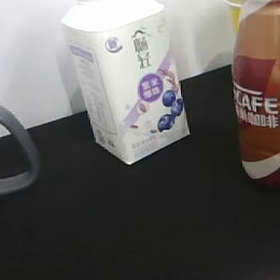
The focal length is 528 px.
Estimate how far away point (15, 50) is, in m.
0.402
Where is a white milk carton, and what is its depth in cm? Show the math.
Pixel: (130, 65)
Edge pixels: (76, 70), (169, 51)
Span in pixels = √((169 - 76)² + (70 - 51)²) = 95 px
Actual span ≈ 6.5 cm
Depth = focal length × actual span / span in pixels = 528 × 6.5 / 95 = 36.1 cm
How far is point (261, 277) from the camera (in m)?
0.252
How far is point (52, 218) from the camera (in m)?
0.318
